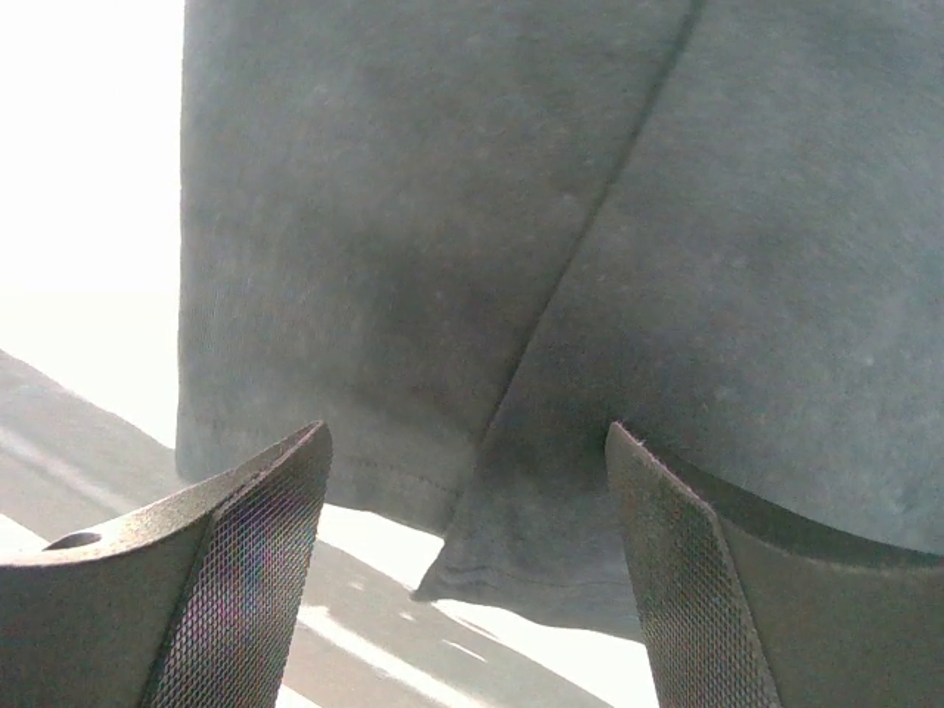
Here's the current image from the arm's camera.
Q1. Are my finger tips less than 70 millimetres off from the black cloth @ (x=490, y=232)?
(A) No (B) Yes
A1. B

